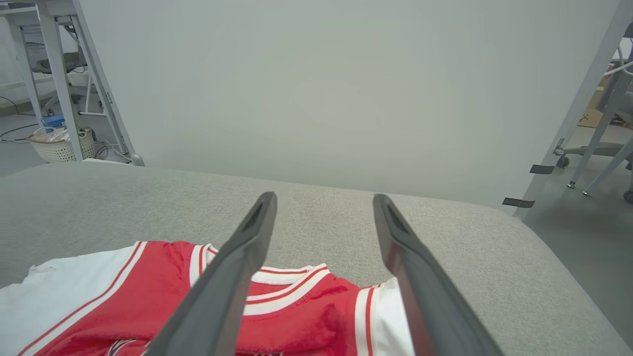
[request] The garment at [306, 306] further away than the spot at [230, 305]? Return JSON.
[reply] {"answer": true}
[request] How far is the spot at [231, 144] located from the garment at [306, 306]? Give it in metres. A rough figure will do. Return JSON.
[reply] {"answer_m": 0.60}
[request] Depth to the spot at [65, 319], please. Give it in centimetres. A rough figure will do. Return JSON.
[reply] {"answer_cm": 22}
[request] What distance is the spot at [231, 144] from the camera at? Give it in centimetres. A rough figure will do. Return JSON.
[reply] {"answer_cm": 72}
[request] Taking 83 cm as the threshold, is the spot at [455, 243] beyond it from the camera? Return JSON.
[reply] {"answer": false}
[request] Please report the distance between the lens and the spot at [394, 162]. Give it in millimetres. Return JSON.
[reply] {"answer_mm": 609}
